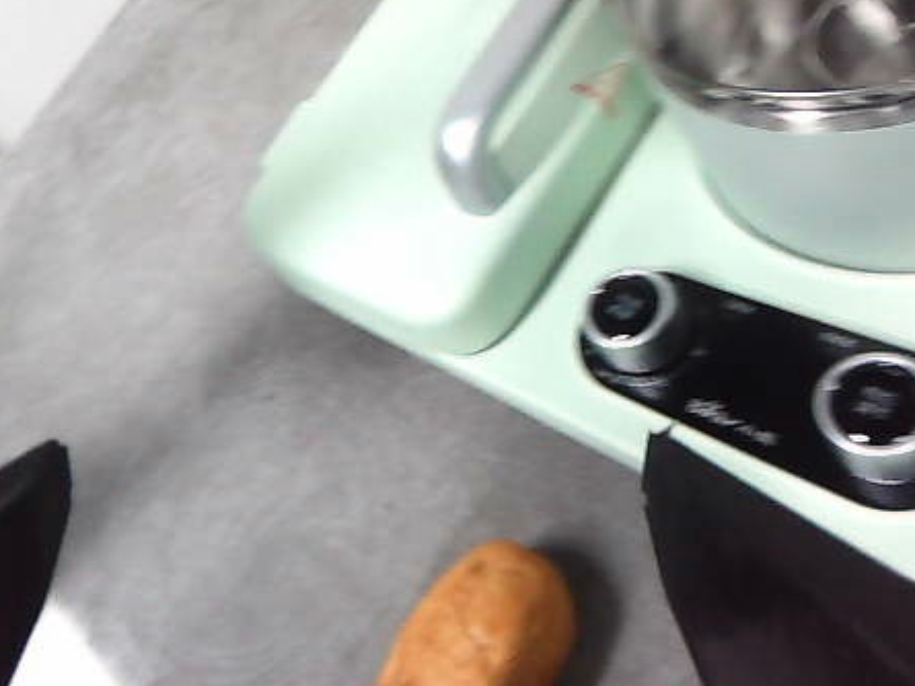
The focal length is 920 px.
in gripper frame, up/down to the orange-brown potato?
Down by 18 centimeters
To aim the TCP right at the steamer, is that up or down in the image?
Up
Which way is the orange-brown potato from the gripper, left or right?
Right
